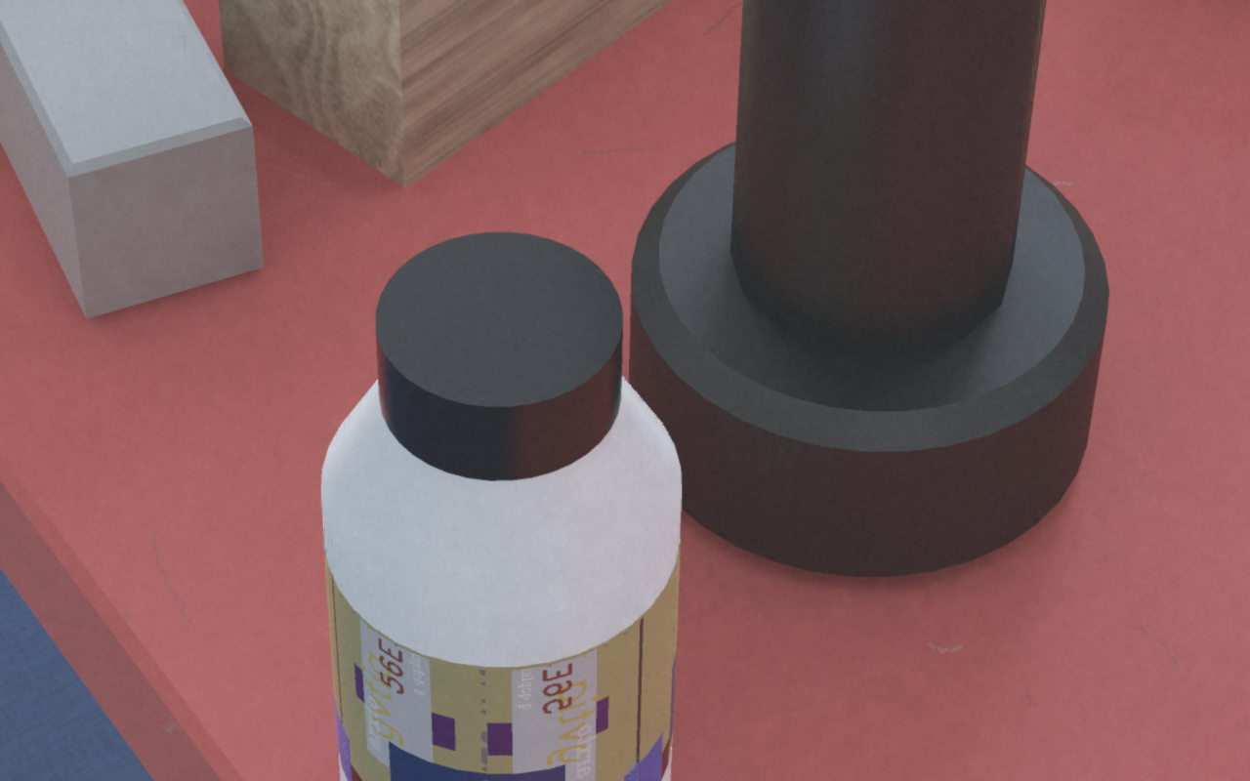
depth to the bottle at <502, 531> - 439 mm
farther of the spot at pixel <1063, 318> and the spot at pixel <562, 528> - the spot at pixel <1063, 318>
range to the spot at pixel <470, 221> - 587 mm
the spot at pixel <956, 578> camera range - 535 mm
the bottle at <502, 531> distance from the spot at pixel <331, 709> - 87 mm
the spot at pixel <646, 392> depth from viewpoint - 534 mm
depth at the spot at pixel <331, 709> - 517 mm
